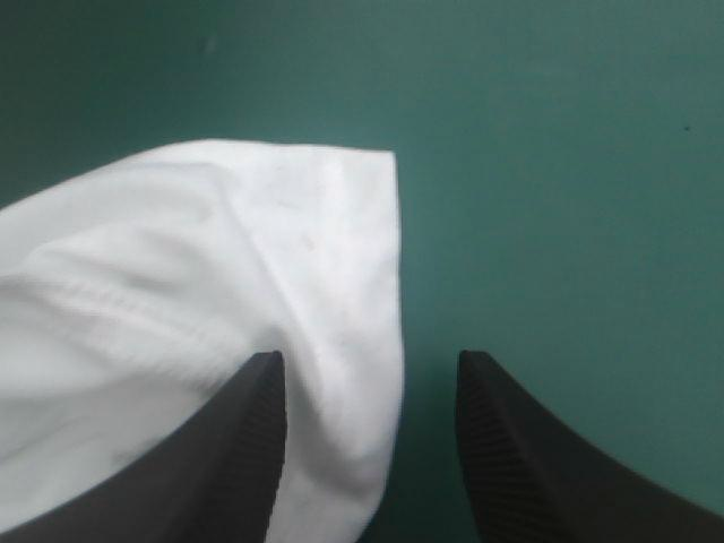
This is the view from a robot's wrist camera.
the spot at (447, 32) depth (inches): 7
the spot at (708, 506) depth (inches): 6
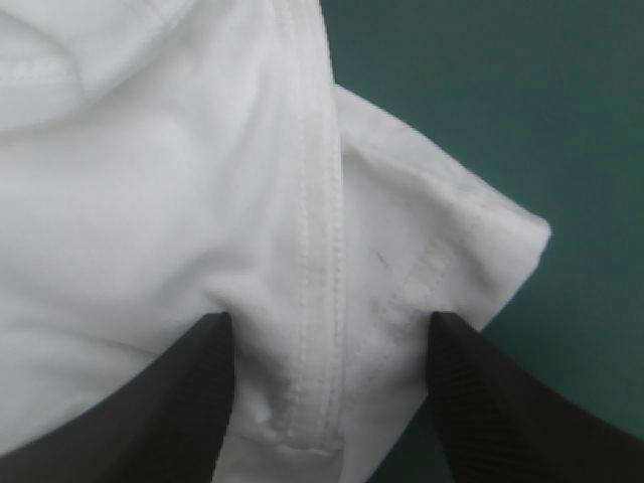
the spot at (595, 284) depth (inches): 5
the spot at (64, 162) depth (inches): 5
